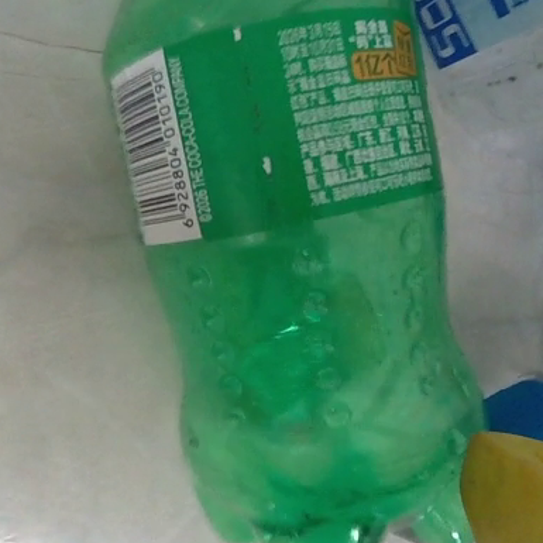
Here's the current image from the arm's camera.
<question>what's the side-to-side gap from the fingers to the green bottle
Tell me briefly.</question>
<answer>1.4 cm right, roughly.</answer>
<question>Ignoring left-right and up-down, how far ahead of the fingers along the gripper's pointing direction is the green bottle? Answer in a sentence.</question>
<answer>I'd say 1.2 cm.</answer>
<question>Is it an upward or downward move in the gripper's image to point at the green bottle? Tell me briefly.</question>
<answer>Needs to go up.</answer>
